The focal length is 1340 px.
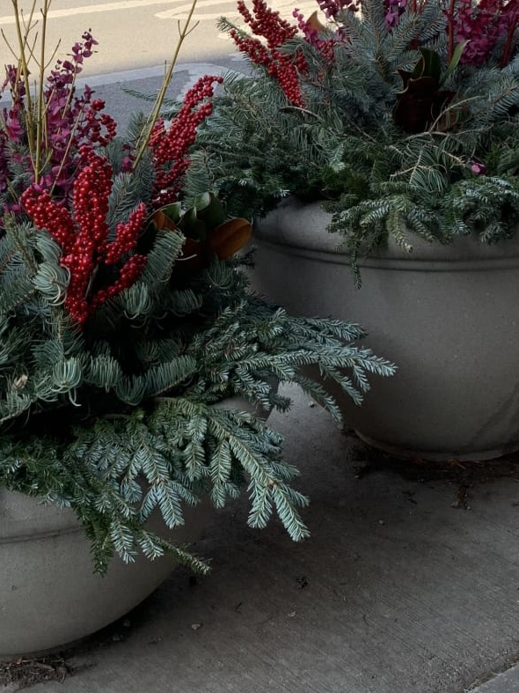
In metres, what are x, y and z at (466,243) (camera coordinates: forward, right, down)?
(2.95, 0.45, -0.23)

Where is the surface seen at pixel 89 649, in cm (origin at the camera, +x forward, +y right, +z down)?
(282, -35, 61)

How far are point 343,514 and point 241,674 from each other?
63 centimetres

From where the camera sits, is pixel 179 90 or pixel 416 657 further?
pixel 179 90

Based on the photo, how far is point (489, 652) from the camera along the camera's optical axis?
111 inches

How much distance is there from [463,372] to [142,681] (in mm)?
998

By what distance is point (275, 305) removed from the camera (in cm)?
302

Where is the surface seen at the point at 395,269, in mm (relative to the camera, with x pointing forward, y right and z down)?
(3000, 301, -172)

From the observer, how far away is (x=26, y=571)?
2457 mm

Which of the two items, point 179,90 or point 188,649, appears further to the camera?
point 179,90

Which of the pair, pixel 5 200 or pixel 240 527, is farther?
pixel 240 527

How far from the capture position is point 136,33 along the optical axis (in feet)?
28.5

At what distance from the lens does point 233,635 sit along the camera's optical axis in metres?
2.88

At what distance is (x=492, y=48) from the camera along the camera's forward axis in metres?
3.36

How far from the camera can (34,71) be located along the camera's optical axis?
293 inches

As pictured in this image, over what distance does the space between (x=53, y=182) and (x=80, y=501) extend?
73 centimetres

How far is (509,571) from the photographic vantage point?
3077 millimetres

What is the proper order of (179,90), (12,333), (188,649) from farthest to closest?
(179,90) → (188,649) → (12,333)

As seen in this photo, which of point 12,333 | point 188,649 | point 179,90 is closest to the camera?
point 12,333

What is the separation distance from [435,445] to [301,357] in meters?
0.86

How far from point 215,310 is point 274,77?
3.08ft

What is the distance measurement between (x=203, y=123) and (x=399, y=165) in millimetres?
599

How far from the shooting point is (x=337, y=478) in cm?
346
